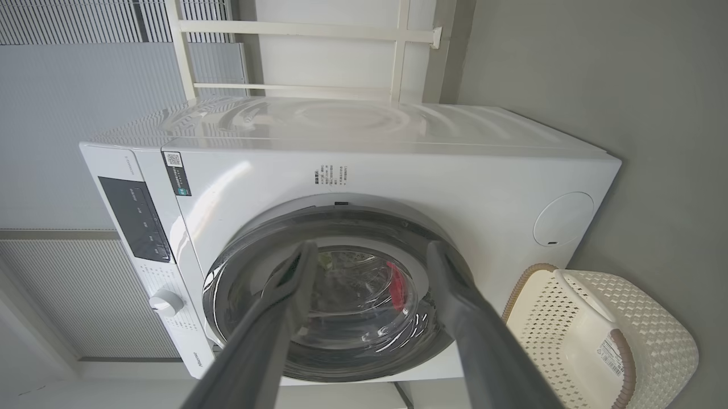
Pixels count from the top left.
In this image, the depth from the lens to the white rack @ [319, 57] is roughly 1.024 metres.
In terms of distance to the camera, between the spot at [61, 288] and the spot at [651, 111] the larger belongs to the spot at [61, 288].
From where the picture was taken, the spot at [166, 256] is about 0.449 metres away.
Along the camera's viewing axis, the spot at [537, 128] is 0.553 metres out.
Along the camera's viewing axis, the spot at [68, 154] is 1.044 metres out.
